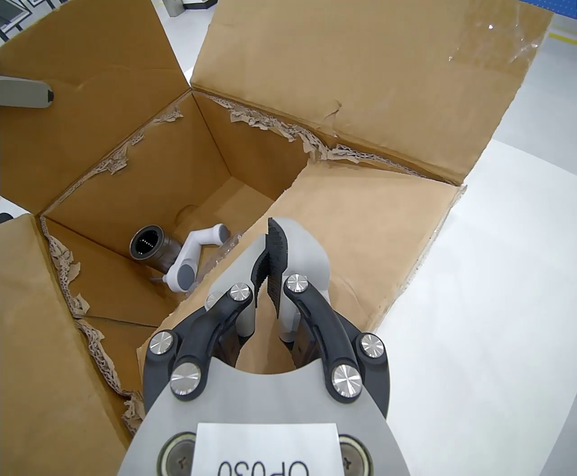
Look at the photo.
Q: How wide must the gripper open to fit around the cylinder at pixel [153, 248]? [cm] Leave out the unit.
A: 5.9
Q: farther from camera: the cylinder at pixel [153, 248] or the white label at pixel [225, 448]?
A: cylinder
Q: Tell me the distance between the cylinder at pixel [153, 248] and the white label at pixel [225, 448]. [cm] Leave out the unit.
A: 26.7
